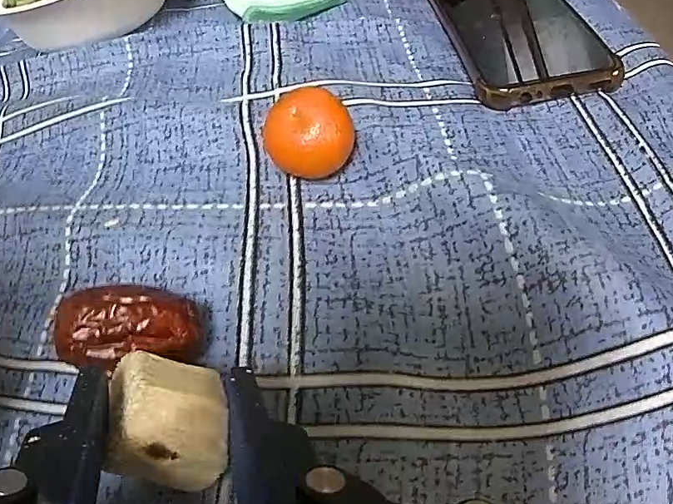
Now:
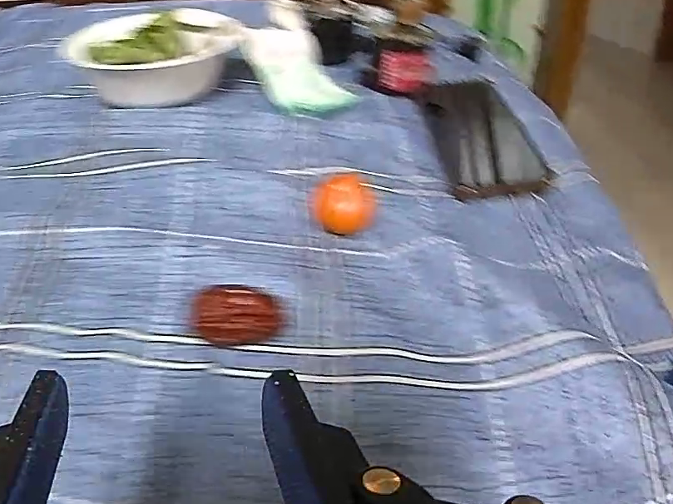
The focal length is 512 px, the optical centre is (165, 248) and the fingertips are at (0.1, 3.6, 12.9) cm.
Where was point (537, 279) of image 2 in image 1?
[618, 225]
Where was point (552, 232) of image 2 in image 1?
[634, 146]
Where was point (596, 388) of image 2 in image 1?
out of view
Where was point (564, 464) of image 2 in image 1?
out of view
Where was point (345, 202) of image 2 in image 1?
[311, 130]
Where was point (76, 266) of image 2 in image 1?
out of view
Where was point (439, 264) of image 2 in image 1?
[464, 213]
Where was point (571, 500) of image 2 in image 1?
out of view
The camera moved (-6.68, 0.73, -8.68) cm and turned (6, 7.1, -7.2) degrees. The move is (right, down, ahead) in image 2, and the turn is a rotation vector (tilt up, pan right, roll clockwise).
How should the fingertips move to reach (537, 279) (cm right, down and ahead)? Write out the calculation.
Match in image 1: (618, 225)
Lens distortion: large, but it mostly cancels out here
Corrected for the turn = (618, 225) rotated by (-6, -7.1, 7.2) degrees = (514, 327)
Shift in y = 327 - 279 = 48 px
Pixels from centre = 327 - 248 = 79 px
Depth = (focal length * move down - pixels from centre * move ahead) / shift = (512 * 0.73 - 79 * (-8.68)) / 48 = (373.76 - (-685.72)) / 48 = 1059.48 / 48 = 22.1 cm
Right of the camera: about 19.9 cm
Down from the camera: about 1.6 cm
Offset = (right, down, depth) - fingertips = (19.9, 1.6, 22.1) - (0.1, 3.6, 12.9) = (19.8, -2.0, 9.2) cm
Between the fingers? no
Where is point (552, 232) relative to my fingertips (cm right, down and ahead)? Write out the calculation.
Match in image 1: (634, 146)
Lens distortion: too large to triangulate
Depth: about 24.5 cm
Right of the camera: about 23.5 cm
Down from the camera: about -1.0 cm
Offset = (right, down, depth) - fingertips = (23.5, -1.0, 24.5) - (0.1, 3.6, 12.9) = (23.4, -4.6, 11.6) cm
Between the fingers? no
